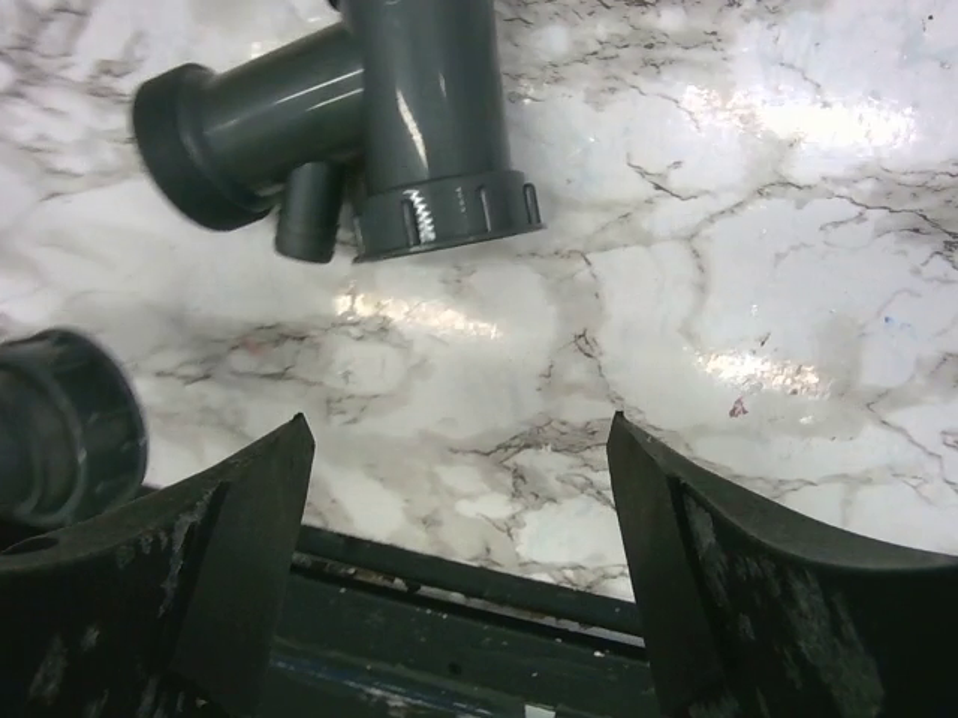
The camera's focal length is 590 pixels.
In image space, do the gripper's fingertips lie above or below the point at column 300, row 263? In the photo, the gripper's fingertips are below the point at column 300, row 263.
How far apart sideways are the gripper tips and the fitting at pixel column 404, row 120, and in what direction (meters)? Measured sideways from the fingers, the position of the fitting at pixel column 404, row 120 is 0.017 m to the left.
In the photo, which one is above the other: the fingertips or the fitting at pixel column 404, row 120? The fitting at pixel column 404, row 120 appears above the fingertips in the photo.
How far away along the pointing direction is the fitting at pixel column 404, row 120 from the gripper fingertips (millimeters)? Measured along the approach axis, the fingertips are short of the fitting at pixel column 404, row 120 by 91 mm.
